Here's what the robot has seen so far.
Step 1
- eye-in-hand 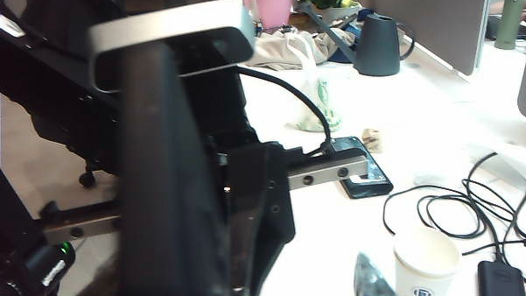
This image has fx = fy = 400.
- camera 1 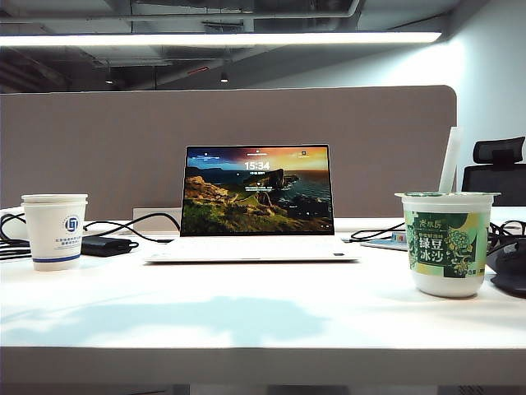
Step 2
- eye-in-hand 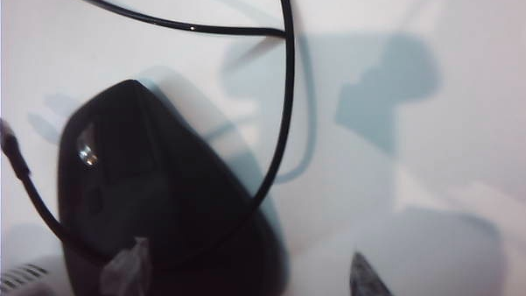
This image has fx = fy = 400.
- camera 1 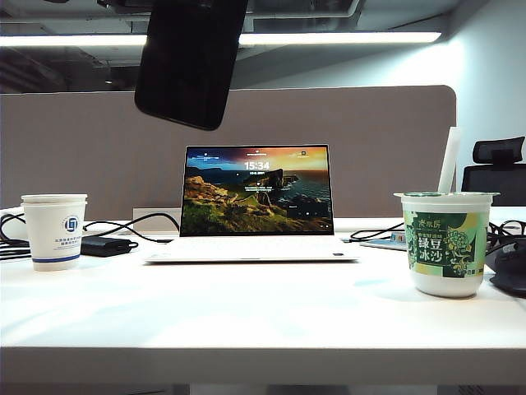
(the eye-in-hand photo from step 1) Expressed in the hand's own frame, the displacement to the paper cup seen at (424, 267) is 15.6 centimetres to the right, 30.4 centimetres down and 21.8 centimetres forward.
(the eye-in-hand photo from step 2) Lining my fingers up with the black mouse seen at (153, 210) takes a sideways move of 4.1 centimetres to the left.
